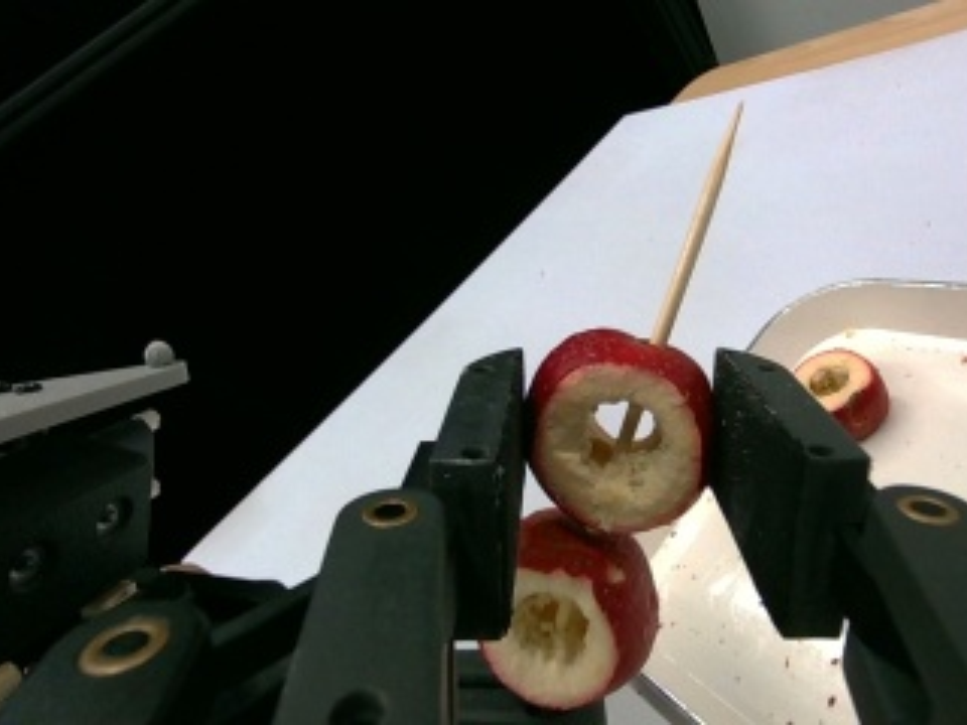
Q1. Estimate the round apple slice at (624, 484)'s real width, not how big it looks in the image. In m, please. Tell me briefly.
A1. Approximately 0.022 m.

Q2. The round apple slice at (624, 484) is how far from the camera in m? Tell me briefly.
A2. Roughly 0.081 m.

